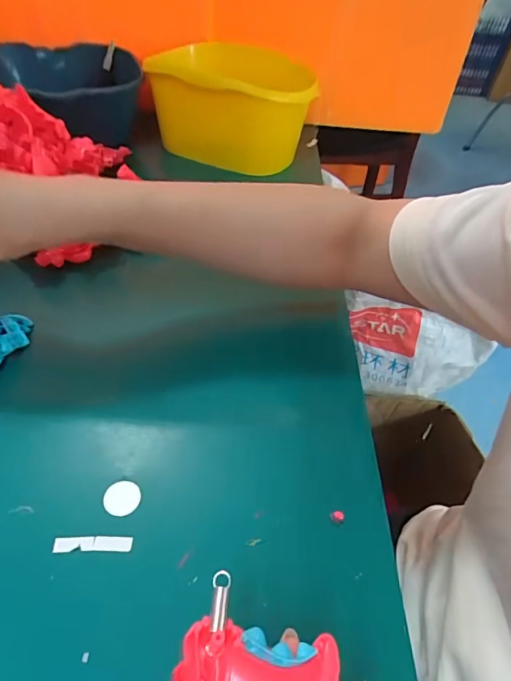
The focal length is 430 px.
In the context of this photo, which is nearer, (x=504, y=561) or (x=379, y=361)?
(x=504, y=561)

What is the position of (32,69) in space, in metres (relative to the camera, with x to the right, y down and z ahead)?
(-0.316, -0.385, 0.616)

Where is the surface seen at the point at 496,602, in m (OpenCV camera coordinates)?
(0.138, 0.150, 0.249)

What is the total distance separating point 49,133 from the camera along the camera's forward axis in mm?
453

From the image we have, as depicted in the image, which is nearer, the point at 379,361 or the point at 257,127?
the point at 257,127

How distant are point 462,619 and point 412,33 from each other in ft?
2.029

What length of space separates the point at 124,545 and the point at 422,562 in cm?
26.0

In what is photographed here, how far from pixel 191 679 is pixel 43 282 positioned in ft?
1.084

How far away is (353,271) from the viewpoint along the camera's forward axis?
31.6 cm

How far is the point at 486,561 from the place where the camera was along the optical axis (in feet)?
0.880

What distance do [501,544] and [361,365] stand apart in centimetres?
54.5

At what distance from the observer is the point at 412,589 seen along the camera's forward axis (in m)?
0.354

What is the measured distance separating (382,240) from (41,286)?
29.2cm

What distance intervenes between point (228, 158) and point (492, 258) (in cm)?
42.2

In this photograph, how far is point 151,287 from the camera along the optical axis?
1.357 feet

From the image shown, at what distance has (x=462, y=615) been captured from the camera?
272 millimetres

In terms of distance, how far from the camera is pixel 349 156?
1.498 meters

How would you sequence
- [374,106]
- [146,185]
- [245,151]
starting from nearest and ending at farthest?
[146,185] → [245,151] → [374,106]

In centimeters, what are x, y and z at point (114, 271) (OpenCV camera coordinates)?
(-13.0, -6.4, 40.0)

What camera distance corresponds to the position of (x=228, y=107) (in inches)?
19.24

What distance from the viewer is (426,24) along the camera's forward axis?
0.531 m

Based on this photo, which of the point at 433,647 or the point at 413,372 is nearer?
the point at 433,647

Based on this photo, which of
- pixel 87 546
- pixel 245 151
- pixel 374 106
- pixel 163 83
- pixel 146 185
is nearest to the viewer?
pixel 87 546
